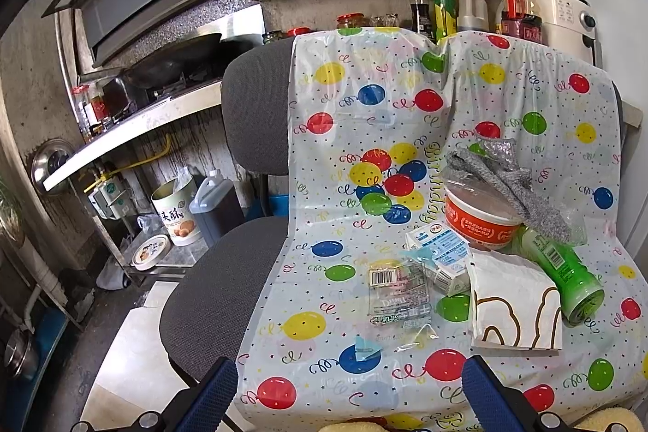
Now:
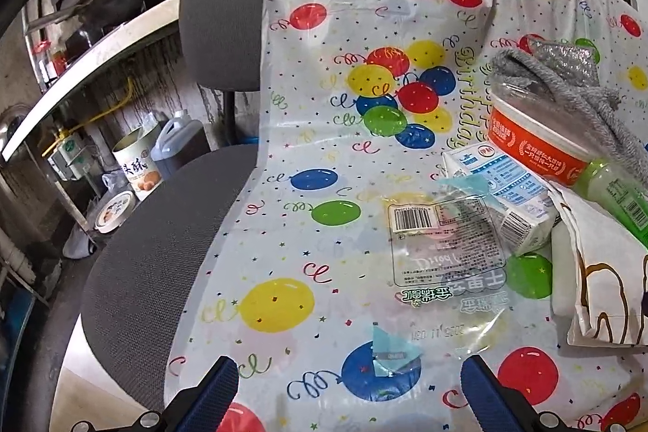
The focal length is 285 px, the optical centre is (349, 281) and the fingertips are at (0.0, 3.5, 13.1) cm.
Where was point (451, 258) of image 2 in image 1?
[401, 299]
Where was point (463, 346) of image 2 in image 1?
[403, 346]
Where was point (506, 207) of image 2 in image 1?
[438, 267]
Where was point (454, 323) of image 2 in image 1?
[401, 334]
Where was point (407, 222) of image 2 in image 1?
[378, 279]
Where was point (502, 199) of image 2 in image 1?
[439, 262]
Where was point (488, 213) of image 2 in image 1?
[427, 272]
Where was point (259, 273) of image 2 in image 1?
[294, 308]
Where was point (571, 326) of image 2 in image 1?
[472, 335]
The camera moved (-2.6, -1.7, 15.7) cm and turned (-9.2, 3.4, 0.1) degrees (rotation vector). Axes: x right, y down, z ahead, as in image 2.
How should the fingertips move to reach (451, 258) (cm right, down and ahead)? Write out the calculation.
Same point in image 1: (401, 299)
Lens distortion: too large to triangulate
Depth: about 17.9 cm
Right of the camera: about 6.8 cm
Down from the camera: about -1.5 cm
From the fingertips = (right, down, depth) - fingertips = (6.8, -1.5, 17.9) - (0.0, 3.5, 13.1) = (6.8, -5.0, 4.8) cm
Between the fingers? no
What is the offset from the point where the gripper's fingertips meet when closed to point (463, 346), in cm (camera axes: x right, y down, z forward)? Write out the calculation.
Same point in image 1: (403, 346)
Lens distortion: too large to triangulate
Depth: about 16.0 cm
Right of the camera: about 6.9 cm
Down from the camera: about 4.0 cm
From the fingertips = (right, down, depth) - fingertips = (6.9, 4.0, 16.0) - (0.0, 3.5, 13.1) = (6.9, 0.5, 2.9) cm
Between the fingers? no
